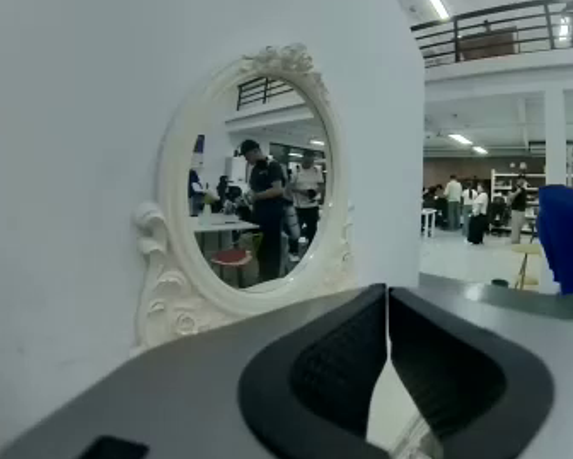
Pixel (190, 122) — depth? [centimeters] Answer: Around 50.8 cm
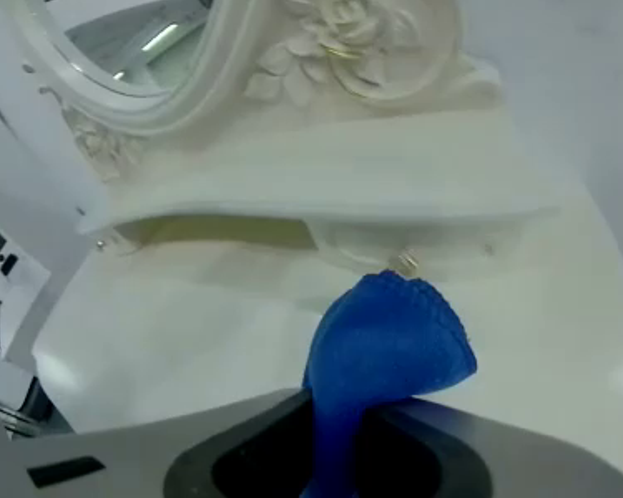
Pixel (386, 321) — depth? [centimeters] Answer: Around 9.8 cm
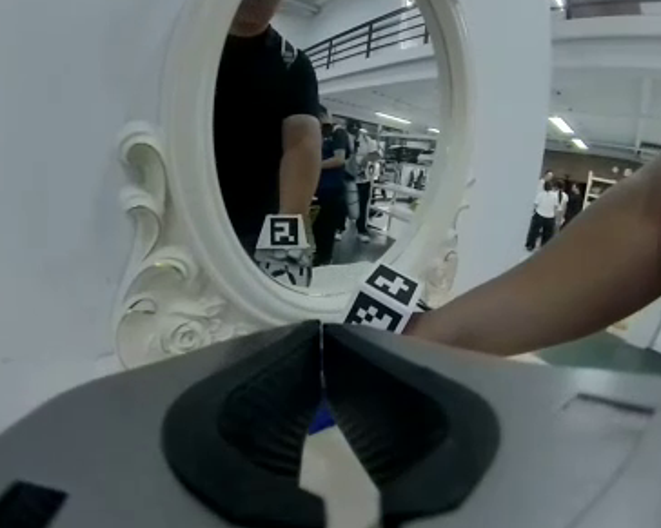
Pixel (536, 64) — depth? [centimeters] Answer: Around 66.8 cm
